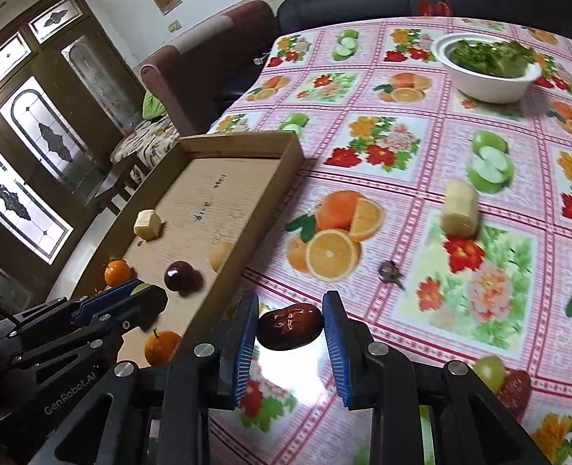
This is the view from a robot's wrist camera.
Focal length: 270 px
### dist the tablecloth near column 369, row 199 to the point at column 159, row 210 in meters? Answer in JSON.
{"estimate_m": 0.267}

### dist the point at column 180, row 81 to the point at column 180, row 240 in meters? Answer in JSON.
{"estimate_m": 1.195}

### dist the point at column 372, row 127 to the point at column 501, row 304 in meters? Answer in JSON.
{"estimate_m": 0.228}

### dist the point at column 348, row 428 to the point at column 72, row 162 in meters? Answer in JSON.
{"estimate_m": 3.250}

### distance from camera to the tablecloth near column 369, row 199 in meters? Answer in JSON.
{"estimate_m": 0.229}

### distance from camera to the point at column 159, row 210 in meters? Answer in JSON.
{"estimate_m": 0.338}

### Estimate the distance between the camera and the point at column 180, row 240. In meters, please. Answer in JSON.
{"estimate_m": 0.283}

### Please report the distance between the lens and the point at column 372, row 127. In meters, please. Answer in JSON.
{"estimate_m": 0.282}

